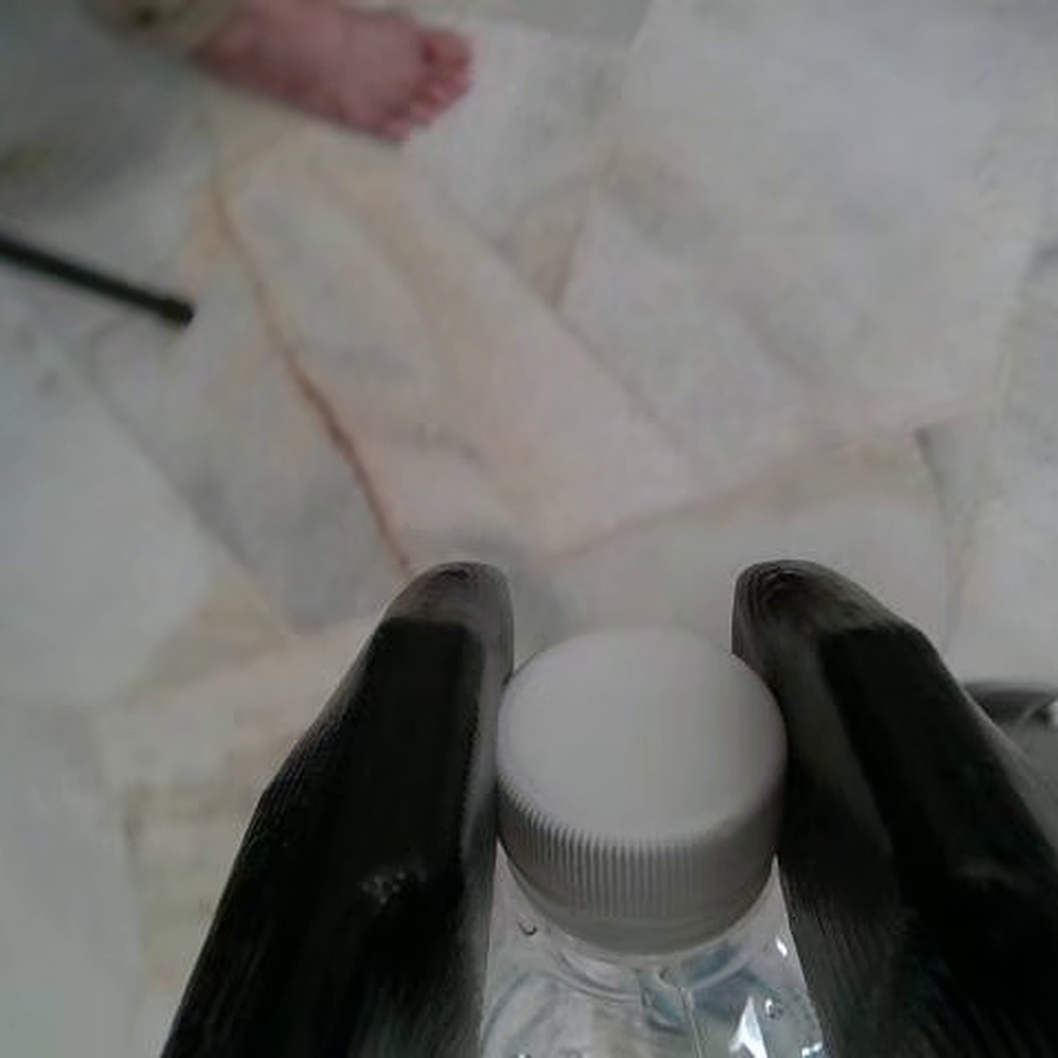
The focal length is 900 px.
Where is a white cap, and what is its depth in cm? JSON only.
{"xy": [640, 772], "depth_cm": 7.7}
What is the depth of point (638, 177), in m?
0.692
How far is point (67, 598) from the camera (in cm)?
74.9
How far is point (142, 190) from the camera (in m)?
0.815
